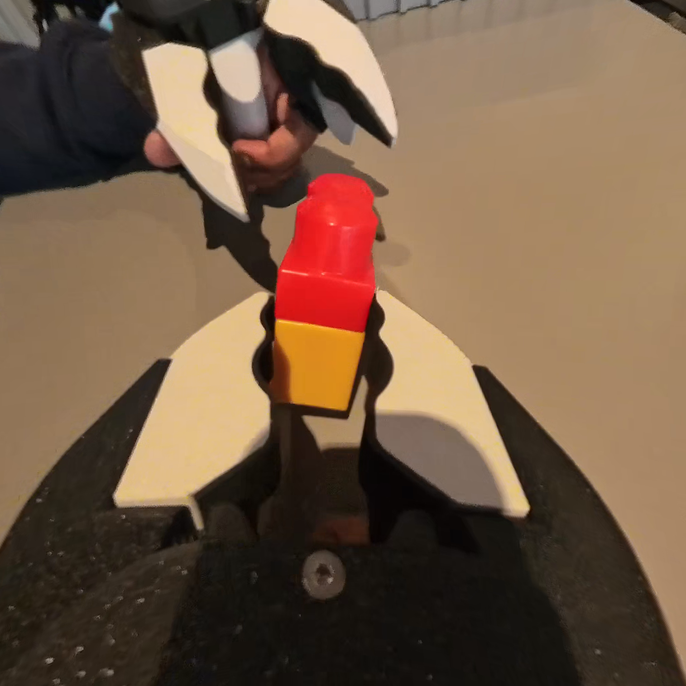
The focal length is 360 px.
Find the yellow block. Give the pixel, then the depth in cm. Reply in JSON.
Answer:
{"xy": [316, 364], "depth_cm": 13.1}

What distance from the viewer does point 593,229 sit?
20.8 centimetres

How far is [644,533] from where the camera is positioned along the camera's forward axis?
0.471 feet

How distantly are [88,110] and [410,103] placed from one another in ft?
0.803

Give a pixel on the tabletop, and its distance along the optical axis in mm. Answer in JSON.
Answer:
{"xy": [544, 213], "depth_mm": 218}

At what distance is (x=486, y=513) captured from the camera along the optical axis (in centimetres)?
6.7

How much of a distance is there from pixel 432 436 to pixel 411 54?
15.09 inches

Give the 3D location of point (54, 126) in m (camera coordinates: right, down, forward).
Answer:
(-0.214, -0.161, 0.243)

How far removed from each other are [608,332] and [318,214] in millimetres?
152

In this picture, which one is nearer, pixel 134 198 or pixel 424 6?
pixel 134 198

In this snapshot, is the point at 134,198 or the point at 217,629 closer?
the point at 217,629

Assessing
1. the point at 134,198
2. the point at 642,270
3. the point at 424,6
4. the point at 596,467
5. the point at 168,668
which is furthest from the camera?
the point at 424,6

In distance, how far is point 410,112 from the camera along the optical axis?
28.3cm

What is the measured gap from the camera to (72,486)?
0.204 ft

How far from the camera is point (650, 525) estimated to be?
0.145m

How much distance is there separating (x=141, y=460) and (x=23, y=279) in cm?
27.3

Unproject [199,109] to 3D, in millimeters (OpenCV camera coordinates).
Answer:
(-61, -98, 141)

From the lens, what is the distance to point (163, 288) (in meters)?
0.226

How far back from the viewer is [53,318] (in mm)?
225
